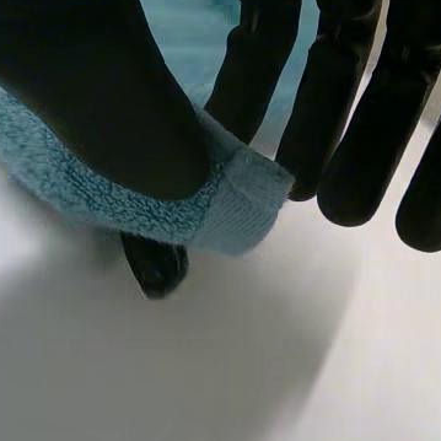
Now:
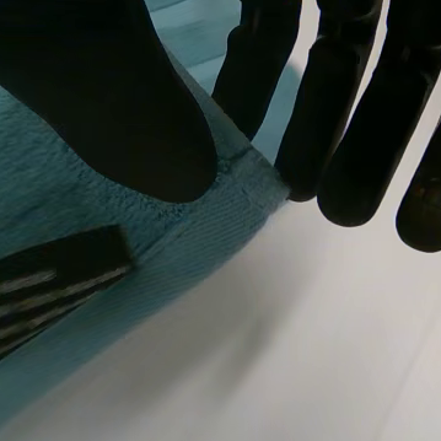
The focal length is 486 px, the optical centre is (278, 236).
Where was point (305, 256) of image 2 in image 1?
[319, 291]
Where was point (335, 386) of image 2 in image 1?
out of view
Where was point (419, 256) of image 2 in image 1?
[437, 276]
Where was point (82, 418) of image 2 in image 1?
out of view
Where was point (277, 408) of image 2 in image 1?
out of view
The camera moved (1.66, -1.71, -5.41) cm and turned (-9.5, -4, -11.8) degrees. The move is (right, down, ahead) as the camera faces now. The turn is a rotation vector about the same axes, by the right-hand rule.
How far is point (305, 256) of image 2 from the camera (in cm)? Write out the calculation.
In image 1: (319, 291)
Lens distortion: small
With the camera's turn undone = (319, 291) rotated by (9.5, 4, 11.8) degrees = (349, 222)
Parallax in x = 349 - 305 = 44 px
Pixels from centre = 349 - 278 = 71 px
Depth = (focal length · move right - pixels from centre · move ahead) / parallax = (486 · 1.66 - 71 · (-5.41)) / 44 = (806.76 - (-384.11)) / 44 = 1190.87 / 44 = 27.1 cm
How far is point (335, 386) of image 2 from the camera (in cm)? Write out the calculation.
In image 1: out of view, so can't triangulate
Depth by eye ≈ 24.6 cm
